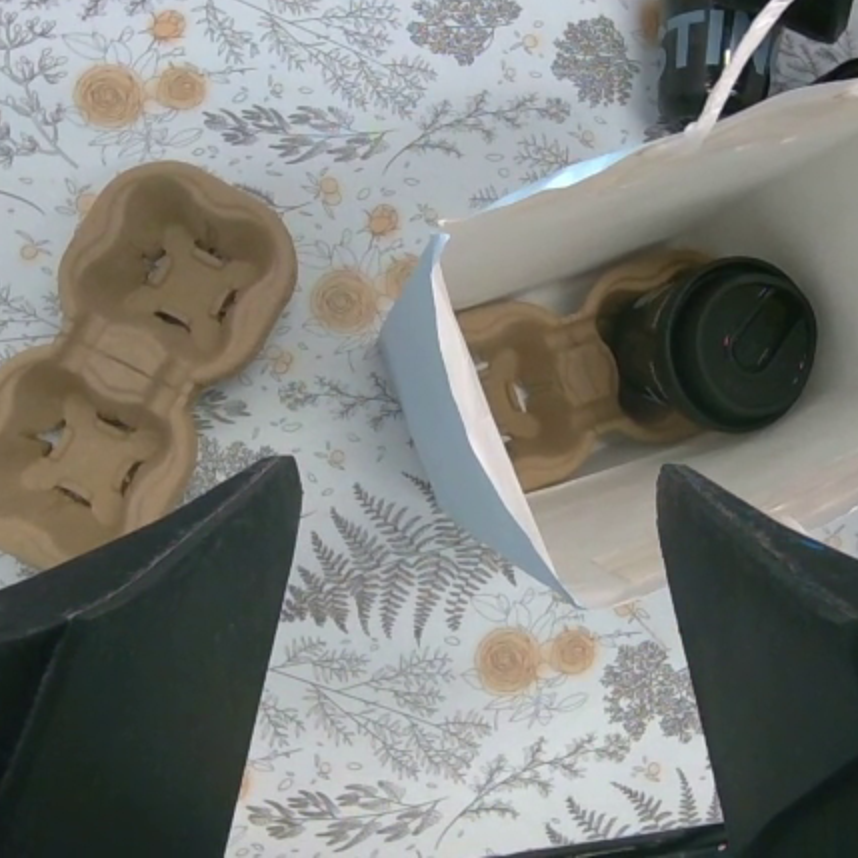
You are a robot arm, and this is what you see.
The cup near (713, 347) width in cm? Roughly is fine. Format: JSON
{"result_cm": 11}

Give me the range from the camera to the cup near (713, 347). Measure in cm. Roughly is fine. Format: JSON
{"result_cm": 37}

